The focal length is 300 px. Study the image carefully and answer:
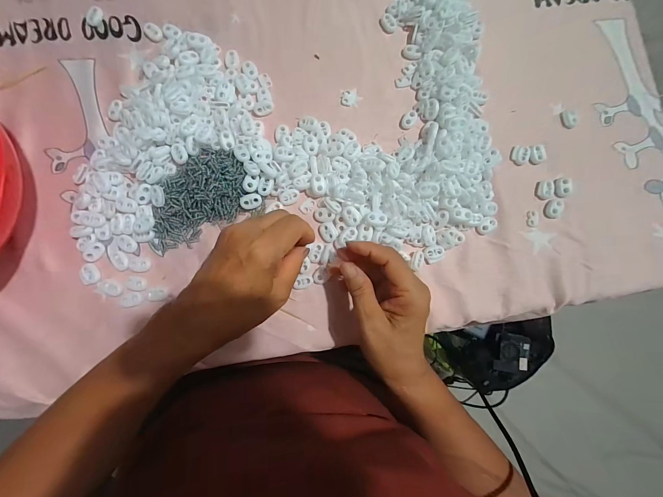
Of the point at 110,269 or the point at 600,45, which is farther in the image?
the point at 600,45

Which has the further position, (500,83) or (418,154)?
(500,83)

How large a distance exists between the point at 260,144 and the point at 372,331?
225 millimetres

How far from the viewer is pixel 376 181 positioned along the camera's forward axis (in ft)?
1.022

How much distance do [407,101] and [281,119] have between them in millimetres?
146

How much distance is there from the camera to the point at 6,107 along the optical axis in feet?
1.051

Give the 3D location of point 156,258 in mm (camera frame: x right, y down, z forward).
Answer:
(-187, 10, 316)

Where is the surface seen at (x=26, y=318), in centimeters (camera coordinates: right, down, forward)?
(-31.1, 7.1, 30.2)

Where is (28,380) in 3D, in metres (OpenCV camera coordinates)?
(-0.306, 0.133, 0.298)

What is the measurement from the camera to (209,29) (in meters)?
0.340

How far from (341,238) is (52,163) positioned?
323mm

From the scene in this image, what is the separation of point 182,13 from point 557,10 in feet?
1.452

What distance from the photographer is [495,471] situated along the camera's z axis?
28.6cm

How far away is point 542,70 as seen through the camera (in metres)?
0.357

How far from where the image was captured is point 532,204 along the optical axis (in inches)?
13.04

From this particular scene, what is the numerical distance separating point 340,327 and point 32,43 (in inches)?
18.41

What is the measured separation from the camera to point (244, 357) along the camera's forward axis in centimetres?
31.0

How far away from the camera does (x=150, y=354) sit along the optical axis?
218 mm

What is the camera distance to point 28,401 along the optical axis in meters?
0.296

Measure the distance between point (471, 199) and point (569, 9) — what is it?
274 millimetres
